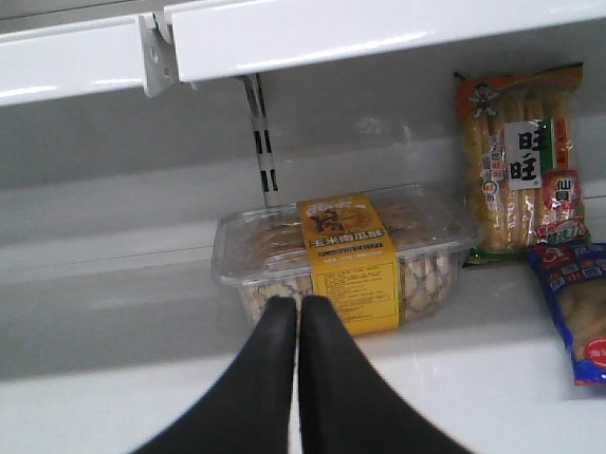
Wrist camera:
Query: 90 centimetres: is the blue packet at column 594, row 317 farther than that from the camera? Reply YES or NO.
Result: NO
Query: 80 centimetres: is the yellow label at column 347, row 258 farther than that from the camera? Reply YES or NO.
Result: NO
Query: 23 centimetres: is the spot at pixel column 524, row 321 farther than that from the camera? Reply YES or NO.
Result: YES
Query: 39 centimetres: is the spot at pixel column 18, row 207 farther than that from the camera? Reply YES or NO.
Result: YES
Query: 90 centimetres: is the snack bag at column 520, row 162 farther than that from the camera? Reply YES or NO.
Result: NO
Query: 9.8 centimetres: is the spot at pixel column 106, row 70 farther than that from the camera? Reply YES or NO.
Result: YES
